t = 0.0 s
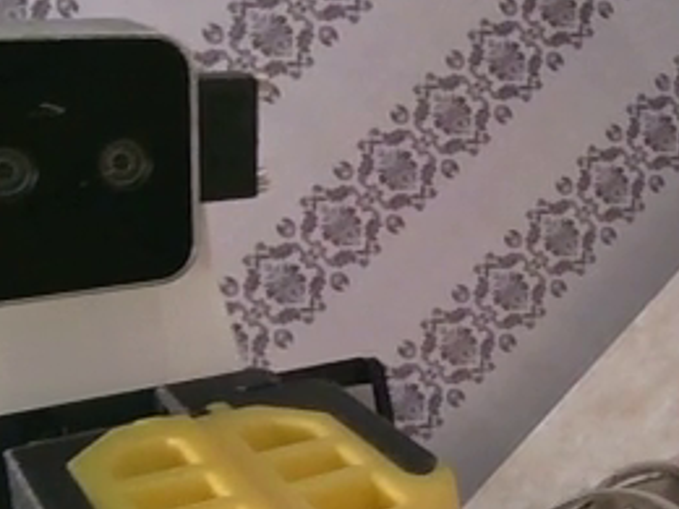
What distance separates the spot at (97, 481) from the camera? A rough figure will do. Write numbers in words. Fourteen centimetres
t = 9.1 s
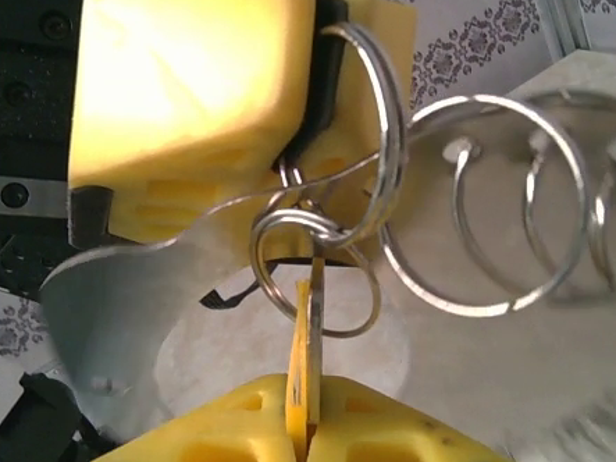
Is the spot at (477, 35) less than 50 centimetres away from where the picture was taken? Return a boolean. False
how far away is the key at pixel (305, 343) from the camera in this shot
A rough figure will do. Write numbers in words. Eight centimetres
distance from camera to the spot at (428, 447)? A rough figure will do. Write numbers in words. Seven centimetres
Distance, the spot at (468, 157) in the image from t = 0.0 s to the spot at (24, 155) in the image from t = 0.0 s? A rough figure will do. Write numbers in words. Sixty-four centimetres
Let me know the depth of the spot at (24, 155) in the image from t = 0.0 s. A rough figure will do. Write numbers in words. Seventeen centimetres
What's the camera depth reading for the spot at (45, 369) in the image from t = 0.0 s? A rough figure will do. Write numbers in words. Eighteen centimetres
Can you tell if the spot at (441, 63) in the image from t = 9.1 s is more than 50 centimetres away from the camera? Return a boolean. True
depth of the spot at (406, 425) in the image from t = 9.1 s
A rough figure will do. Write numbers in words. Eight centimetres
